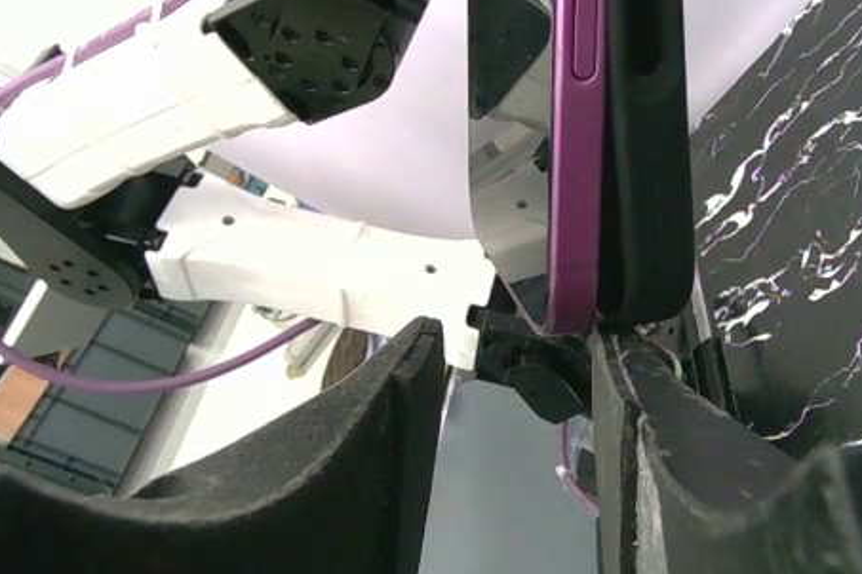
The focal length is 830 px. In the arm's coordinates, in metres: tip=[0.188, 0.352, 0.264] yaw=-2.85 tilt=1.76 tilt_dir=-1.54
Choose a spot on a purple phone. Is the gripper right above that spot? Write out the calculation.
Purple phone: at (512, 52)
Where the gripper would land: right of the image
Offset right in the image ~ 0.037 m (measured parallel to the ground, though from here the point appears left of the landing spot)
Offset up in the image ~ 0.019 m
Image right, in the arm's axes = (cos(yaw), sin(yaw)) = (cos(-2.85), sin(-2.85)) = (-0.958, -0.287)
Image up, in the arm's axes = (-sin(yaw), cos(yaw)) = (0.287, -0.958)
Move = offset right * image right + offset up * image up = 0.037 * (-0.958, -0.287) + 0.019 * (0.287, -0.958) = (-0.030, -0.029) m
Target = tip + move = (0.188, 0.352) + (-0.030, -0.029) = (0.158, 0.323) m
Length of the move = sqrt((-0.030)**2 + (-0.029)**2) = 0.042 m
Lined up (within 0.02 m)? 0.042 >= 0.02, so no
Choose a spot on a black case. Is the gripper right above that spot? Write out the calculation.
Black case: at (647, 236)
Where the gripper would land: right of the image
Offset right in the image ~ 0.036 m (measured parallel to the ground, though from here the point appears left of the landing spot)
Offset up in the image ~ -0.015 m
Image right, in the arm's axes = (cos(yaw), sin(yaw)) = (cos(-2.85), sin(-2.85)) = (-0.958, -0.287)
Image up, in the arm's axes = (-sin(yaw), cos(yaw)) = (0.287, -0.958)
Move = offset right * image right + offset up * image up = 0.036 * (-0.958, -0.287) + (-0.015) * (0.287, -0.958) = (-0.039, 0.004) m
Target = tip + move = (0.188, 0.352) + (-0.039, 0.004) = (0.149, 0.356) m
Length of the move = sqrt((-0.039)**2 + 0.004**2) = 0.039 m
Lined up (within 0.02 m)? 0.039 >= 0.02, so no
